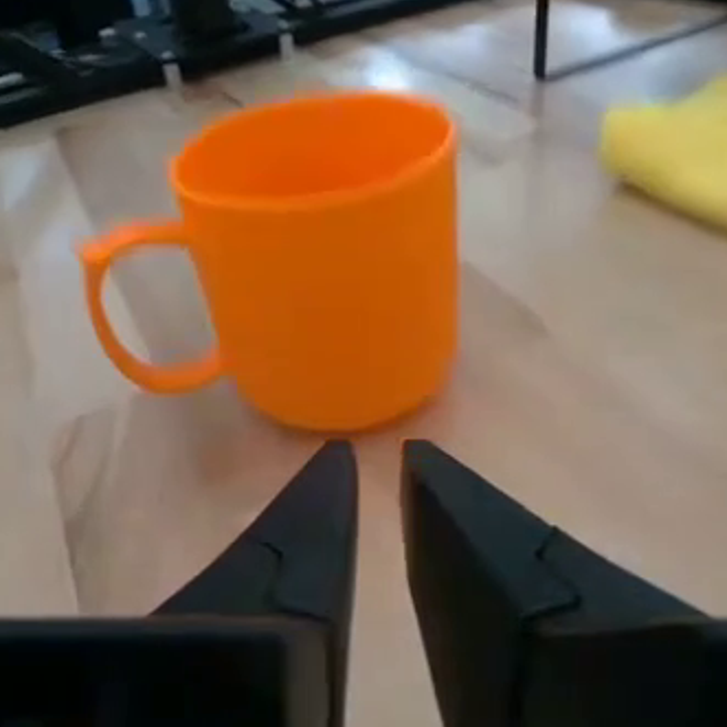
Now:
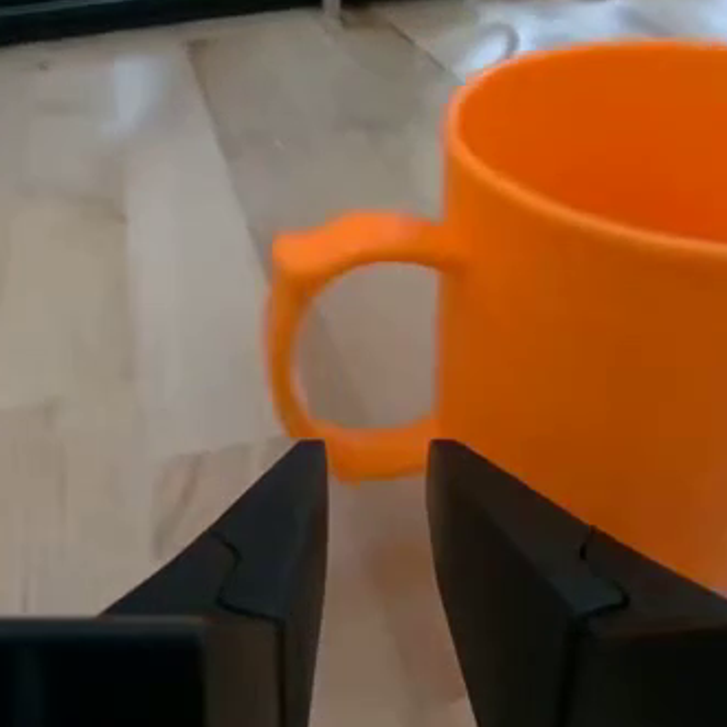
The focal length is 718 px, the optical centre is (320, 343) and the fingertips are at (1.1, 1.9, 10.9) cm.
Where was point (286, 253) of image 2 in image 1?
[87, 253]
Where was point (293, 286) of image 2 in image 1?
[93, 271]
